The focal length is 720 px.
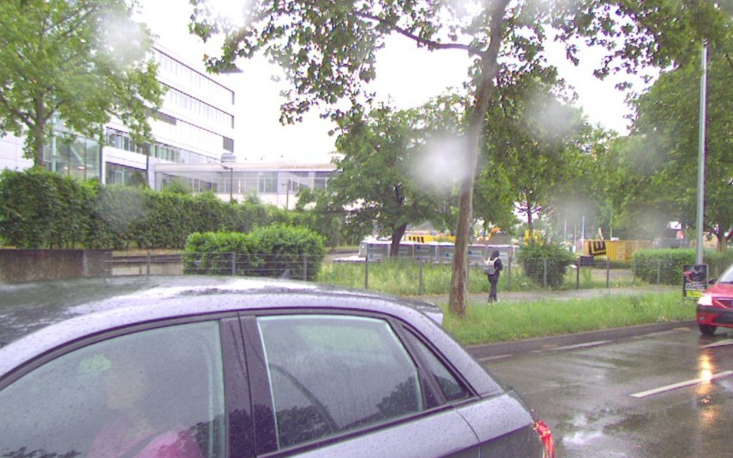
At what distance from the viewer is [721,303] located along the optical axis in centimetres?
1427

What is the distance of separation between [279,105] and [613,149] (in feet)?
61.6

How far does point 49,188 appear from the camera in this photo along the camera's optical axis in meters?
17.5

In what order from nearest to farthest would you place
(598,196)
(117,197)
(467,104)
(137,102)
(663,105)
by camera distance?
(467,104)
(117,197)
(663,105)
(137,102)
(598,196)

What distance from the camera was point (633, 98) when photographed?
25.0 metres

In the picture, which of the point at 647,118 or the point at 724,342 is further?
the point at 647,118

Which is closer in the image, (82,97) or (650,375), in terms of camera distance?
(650,375)

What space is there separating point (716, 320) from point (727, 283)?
0.86 m

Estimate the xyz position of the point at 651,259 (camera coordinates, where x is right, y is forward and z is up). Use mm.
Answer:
(14848, 38797, -1532)

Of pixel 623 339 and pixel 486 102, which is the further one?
pixel 486 102

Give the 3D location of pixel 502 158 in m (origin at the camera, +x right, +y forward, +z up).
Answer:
(3.21, 17.47, 1.61)

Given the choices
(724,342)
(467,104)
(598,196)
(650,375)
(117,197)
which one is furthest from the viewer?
(598,196)

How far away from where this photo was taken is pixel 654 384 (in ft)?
28.3

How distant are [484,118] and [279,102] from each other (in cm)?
610

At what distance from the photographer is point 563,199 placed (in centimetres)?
5365

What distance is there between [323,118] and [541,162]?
500 centimetres

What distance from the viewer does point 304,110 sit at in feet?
47.4

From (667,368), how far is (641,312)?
6.00m

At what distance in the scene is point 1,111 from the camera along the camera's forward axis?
103ft

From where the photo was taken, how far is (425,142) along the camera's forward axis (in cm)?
3443

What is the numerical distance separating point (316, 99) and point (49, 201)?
27.4 ft

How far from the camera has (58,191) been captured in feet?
58.8

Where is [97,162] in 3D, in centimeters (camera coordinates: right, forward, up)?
(-2483, 6538, 589)
